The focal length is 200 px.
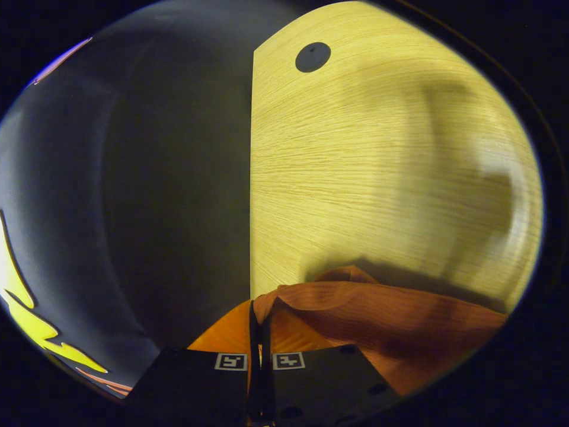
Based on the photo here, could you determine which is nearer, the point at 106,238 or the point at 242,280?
the point at 106,238

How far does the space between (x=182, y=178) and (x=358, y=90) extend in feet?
0.818

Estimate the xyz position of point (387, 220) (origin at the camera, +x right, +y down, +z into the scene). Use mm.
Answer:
(94, 7, 153)

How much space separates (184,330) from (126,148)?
0.326m

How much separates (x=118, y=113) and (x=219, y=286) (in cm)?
34.6

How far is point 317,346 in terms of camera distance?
2.87 inches

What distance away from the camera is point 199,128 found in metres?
0.234

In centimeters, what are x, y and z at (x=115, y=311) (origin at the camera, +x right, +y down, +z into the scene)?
(-22.4, 15.3, 14.5)

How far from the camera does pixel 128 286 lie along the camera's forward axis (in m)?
0.168

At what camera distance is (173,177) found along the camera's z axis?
21.8cm

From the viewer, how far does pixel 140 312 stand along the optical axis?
0.571 ft

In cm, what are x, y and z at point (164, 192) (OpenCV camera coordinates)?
(-15.4, -3.3, 21.0)

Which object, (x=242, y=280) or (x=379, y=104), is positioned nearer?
(x=379, y=104)

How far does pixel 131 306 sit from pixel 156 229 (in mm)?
135

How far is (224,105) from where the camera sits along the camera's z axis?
0.257 meters

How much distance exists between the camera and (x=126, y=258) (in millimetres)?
170

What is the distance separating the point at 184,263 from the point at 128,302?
0.111 meters

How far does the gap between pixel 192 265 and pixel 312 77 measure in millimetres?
344

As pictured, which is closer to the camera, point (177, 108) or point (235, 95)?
point (177, 108)

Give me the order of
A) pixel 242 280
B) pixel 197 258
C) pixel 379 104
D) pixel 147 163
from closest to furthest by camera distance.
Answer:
pixel 379 104
pixel 147 163
pixel 197 258
pixel 242 280

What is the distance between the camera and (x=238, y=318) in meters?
0.102

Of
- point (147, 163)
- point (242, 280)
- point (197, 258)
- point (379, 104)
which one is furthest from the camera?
point (242, 280)

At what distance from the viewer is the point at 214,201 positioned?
0.269 metres
